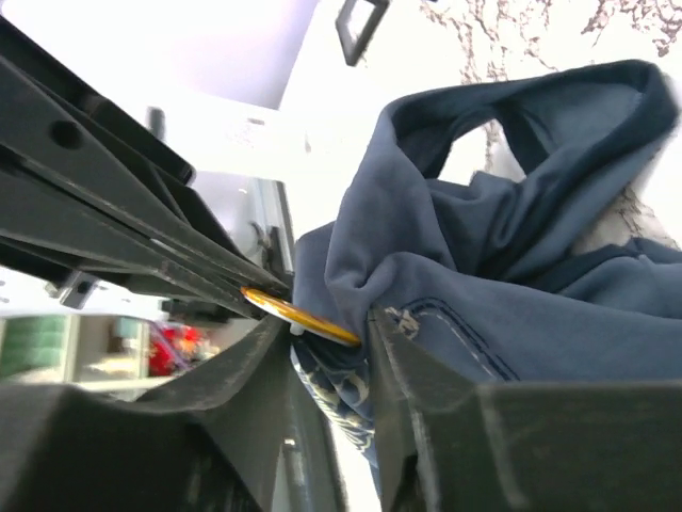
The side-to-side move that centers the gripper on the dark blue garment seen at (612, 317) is 0.097 metres right.
